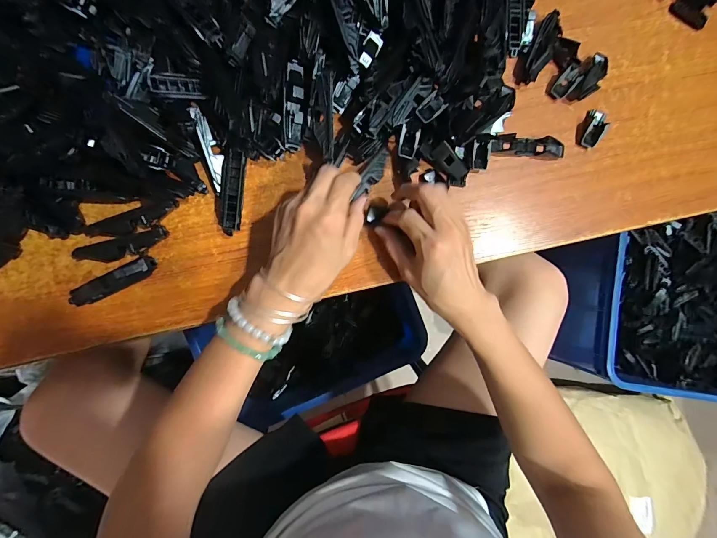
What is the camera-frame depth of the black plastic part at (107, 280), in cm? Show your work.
Edges: (69, 303), (156, 261)
Real span parallel to the image plane ≈ 8.8 cm
Apparent span = √((156 − 69)² + (303 − 261)²) = 97 px
Focal length ≈ 330 px
Depth = focal length × real span / apparent span = 330 × 8.8 / 97 = 29.9 cm
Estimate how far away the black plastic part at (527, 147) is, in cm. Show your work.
Edges: (491, 143), (564, 148)
Real span parallel to the image plane ≈ 7.7 cm
Apparent span = √((564 − 491)² + (148 − 143)²) = 73 px
Depth = focal length × real span / apparent span = 330 × 7.7 / 73 = 34.8 cm
